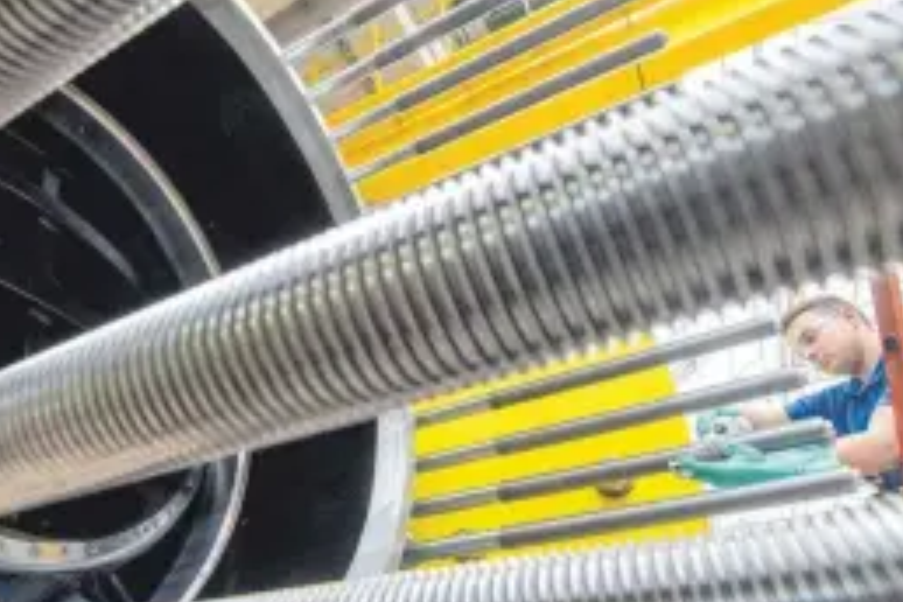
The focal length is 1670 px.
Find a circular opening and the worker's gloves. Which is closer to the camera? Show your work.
Circular opening: pixel (68, 271), depth: about 254.5 cm
Worker's gloves: pixel (754, 463), depth: about 289.5 cm
Depths: 254.5 < 289.5
Closer: circular opening
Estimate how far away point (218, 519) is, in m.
2.520
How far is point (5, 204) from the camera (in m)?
2.495
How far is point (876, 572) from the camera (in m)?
1.403
